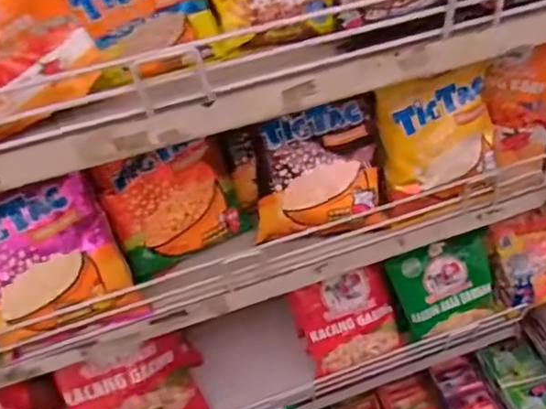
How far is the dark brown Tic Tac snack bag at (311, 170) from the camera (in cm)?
54.7
